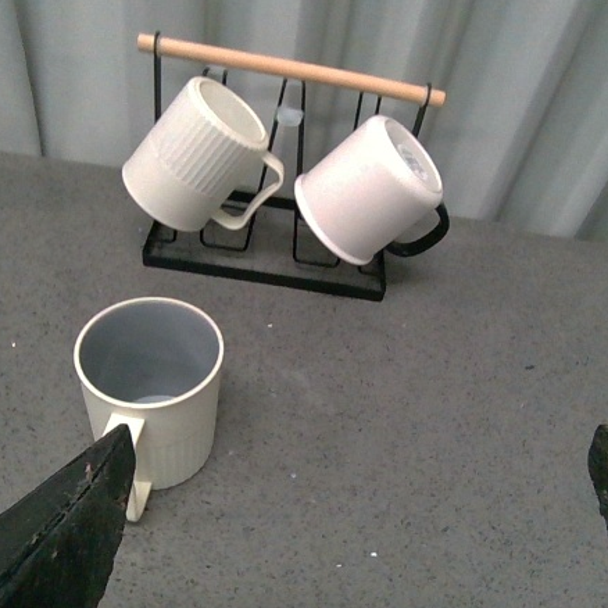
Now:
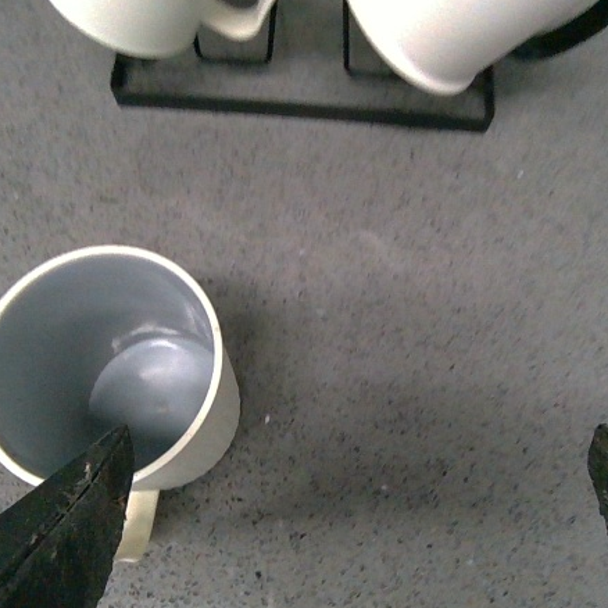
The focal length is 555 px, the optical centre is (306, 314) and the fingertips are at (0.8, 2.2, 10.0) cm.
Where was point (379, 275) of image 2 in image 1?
[312, 373]
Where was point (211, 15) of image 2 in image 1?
[216, 216]
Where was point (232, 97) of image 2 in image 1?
[220, 265]
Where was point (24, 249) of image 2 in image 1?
[68, 338]
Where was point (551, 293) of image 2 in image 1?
[425, 392]
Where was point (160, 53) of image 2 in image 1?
[184, 229]
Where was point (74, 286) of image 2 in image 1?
[124, 328]
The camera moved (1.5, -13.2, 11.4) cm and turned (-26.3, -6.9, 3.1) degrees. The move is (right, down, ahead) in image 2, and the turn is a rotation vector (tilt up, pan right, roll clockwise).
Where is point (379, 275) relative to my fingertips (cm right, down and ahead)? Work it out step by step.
In image 1: (312, 373)
Lens distortion: small
Without the rotation = (312, 373) rotated by (26.3, 6.9, -3.1) degrees = (379, 106)
Parallax in y = 106 - 275 = -169 px
Pixels from centre = 106 - 314 = -208 px
Depth = (focal length * move down - pixels from centre * move ahead) / parallax = (555 * (-13.2) - (-208) * 11.4) / (-169) = (-7326 - (-2371.2)) / (-169) = -4954.8 / (-169) = 29.3 cm
Right of the camera = (x - centre x) * depth / focal length = (379 - 306) * 29.3 / 555 = 3.9 cm
Down from the camera = (y - centre y) * depth / focal length = (275 - 314) * 29.3 / 555 = -2.1 cm
Offset = (right, down, depth) - fingertips = (3.9, -2.1, 29.3) - (0.8, 2.2, 10.0) = (3.1, -4.3, 19.3) cm
Is that point where the fingertips would close? no
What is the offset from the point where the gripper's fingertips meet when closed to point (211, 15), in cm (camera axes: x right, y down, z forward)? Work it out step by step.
In image 1: (216, 216)
Lens distortion: small
Without the rotation = (216, 216) rotated by (26.3, 6.9, -3.1) degrees = (259, -85)
Parallax in y = -85 - 15 = -100 px
Pixels from centre = -85 - 314 = -399 px
Depth = (focal length * move down - pixels from centre * move ahead) / parallax = (555 * (-13.2) - (-399) * 11.4) / (-100) = (-7326 - (-4548.6)) / (-100) = -2777.4 / (-100) = 27.8 cm
Right of the camera = (x - centre x) * depth / focal length = (211 - 306) * 27.8 / 555 = -4.8 cm
Down from the camera = (y - centre y) * depth / focal length = (15 - 314) * 27.8 / 555 = -15.0 cm
Offset = (right, down, depth) - fingertips = (-4.8, -15.0, 27.8) - (0.8, 2.2, 10.0) = (-5.6, -17.2, 17.8) cm
Is that point where the fingertips would close? no
